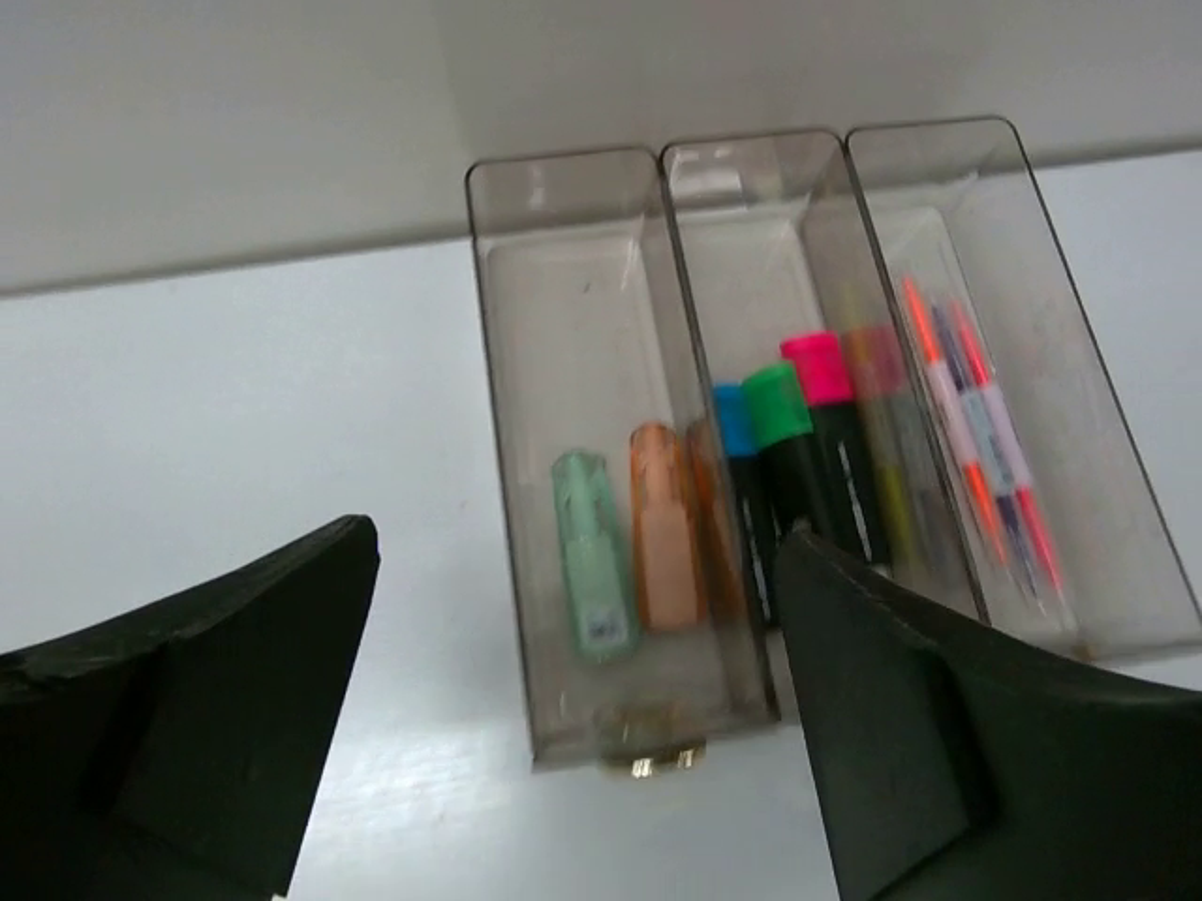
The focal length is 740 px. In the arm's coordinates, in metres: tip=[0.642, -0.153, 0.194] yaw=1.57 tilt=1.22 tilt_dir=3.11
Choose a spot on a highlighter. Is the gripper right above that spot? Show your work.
Highlighter: at (594, 564)
Spot straight below the gripper: (558, 627)
Gap right in the image ≈ 0.014 m
Gap up in the image ≈ 0.025 m
Image right, in the arm's axes = (cos(yaw), sin(yaw)) = (cos(1.57), sin(1.57)) = (0.001, 1.000)
Image up, in the arm's axes = (-sin(yaw), cos(yaw)) = (-1.000, 0.001)
Move = gap right × image right + gap up × image up = 0.014 × (0.001, 1.000) + 0.025 × (-1.000, 0.001) = (-0.025, 0.014) m
Goal = tip + move = (0.642, -0.153) + (-0.025, 0.014) = (0.617, -0.139) m
Distance to move = √((-0.025)² + 0.014²) = 0.029 m
Lined up (within 0.02 m)? 0.029 ≥ 0.02, so no
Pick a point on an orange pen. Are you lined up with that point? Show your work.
Orange pen: at (941, 383)
Spot straight below the gripper: (558, 627)
Gap right in the image ≈ 0.170 m
Gap up in the image ≈ 0.108 m
Image right, in the arm's axes = (cos(yaw), sin(yaw)) = (cos(1.57), sin(1.57)) = (0.001, 1.000)
Image up, in the arm's axes = (-sin(yaw), cos(yaw)) = (-1.000, 0.001)
Move = gap right × image right + gap up × image up = 0.170 × (0.001, 1.000) + 0.108 × (-1.000, 0.001) = (-0.108, 0.170) m
Goal = tip + move = (0.642, -0.153) + (-0.108, 0.170) = (0.534, 0.017) m
Distance to move = √((-0.108)² + 0.170²) = 0.201 m
Lined up (within 0.02 m)? 0.201 ≥ 0.02, so no
